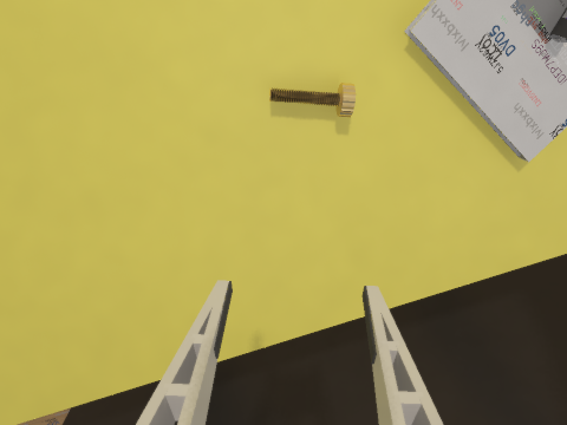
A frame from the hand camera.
Prompt: Distance of the bolt seen at (321,97) from the lens?
Response: About 21.4 centimeters.

Prompt: Distance of point (340,298) from the lens?
Response: About 29.1 centimeters.

Prompt: Distance of point (362,150) from the lens?
Response: About 24.2 centimeters.

Prompt: Distance of point (353,97) from the lens?
Response: About 21.0 centimeters.

Prompt: Distance of point (44,129) from the lens?
Response: About 22.6 centimeters.

